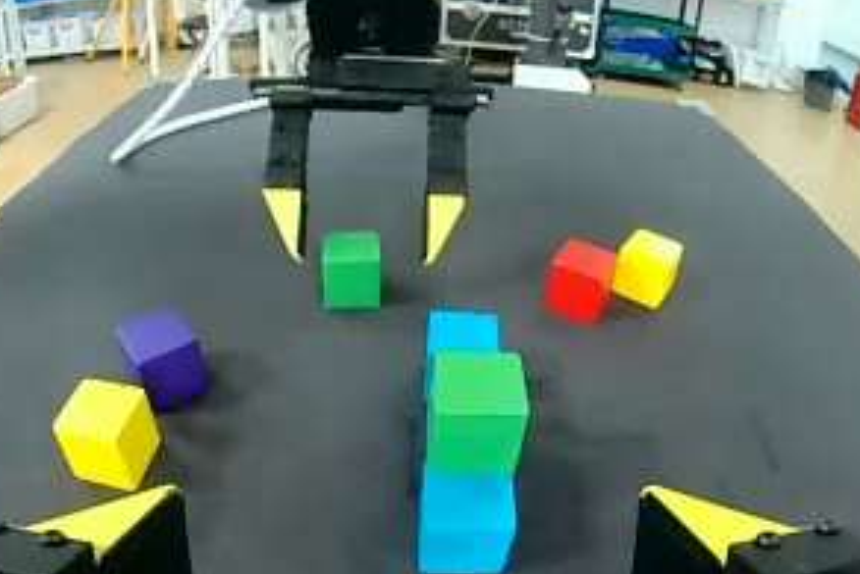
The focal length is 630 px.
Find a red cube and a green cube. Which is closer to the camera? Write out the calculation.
Red cube: at (581, 269), depth ≈ 32.3 cm
Green cube: at (478, 401), depth ≈ 19.0 cm
Comparison: 19.0 < 32.3
Closer: green cube
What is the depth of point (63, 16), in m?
3.684
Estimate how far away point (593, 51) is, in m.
3.684
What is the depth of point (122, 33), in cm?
364.1
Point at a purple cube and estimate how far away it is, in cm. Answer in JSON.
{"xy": [157, 342], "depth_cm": 24.7}
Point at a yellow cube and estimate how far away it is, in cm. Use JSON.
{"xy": [104, 425], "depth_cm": 20.4}
